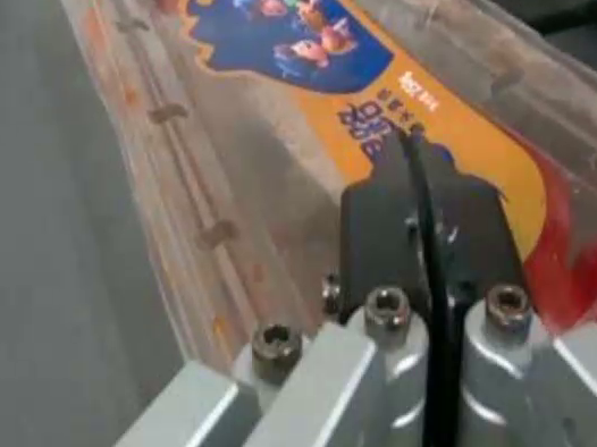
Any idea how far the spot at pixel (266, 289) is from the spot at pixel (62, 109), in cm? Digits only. 9.0
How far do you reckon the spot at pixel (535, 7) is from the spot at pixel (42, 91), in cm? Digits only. 16.3
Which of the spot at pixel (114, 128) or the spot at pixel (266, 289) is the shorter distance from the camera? spot at pixel (266, 289)
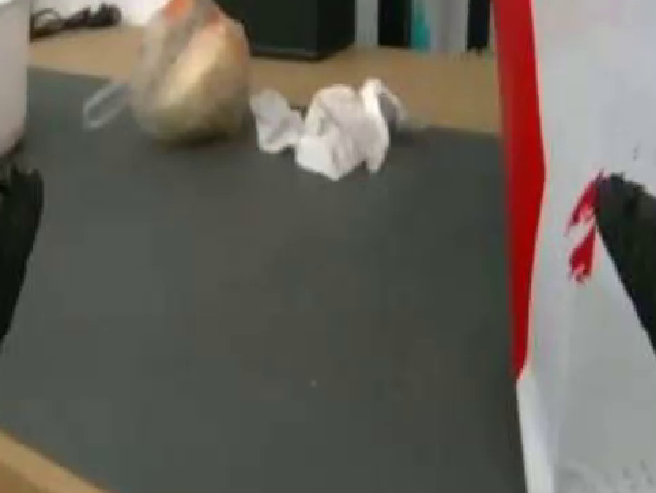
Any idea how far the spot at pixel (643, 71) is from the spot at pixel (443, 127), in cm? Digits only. 39.0
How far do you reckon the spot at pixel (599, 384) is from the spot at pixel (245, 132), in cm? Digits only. 38.2
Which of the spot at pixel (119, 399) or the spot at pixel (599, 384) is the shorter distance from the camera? spot at pixel (599, 384)
